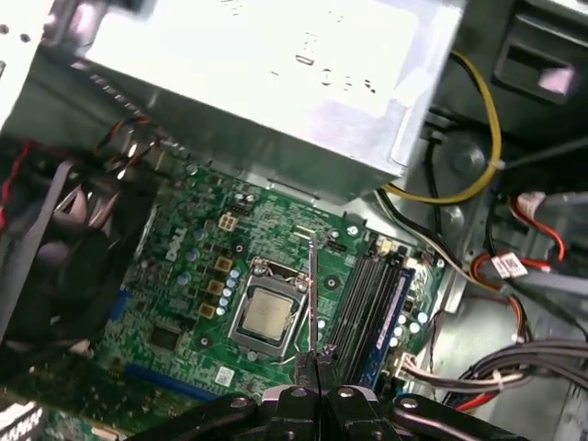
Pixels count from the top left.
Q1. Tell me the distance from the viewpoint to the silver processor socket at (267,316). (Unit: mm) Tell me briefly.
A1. The silver processor socket at (267,316) sits 273 mm from the camera.

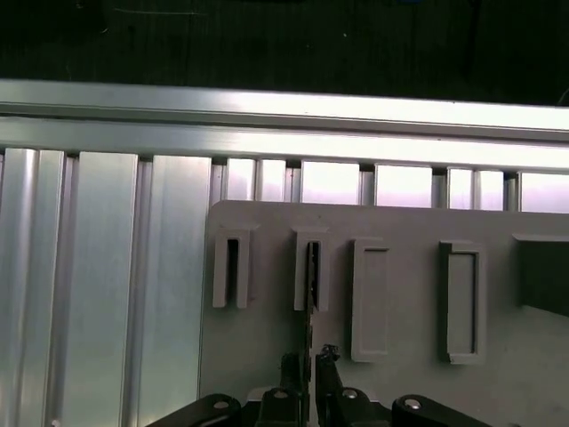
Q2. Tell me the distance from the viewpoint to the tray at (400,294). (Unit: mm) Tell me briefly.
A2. The tray at (400,294) sits 179 mm from the camera.

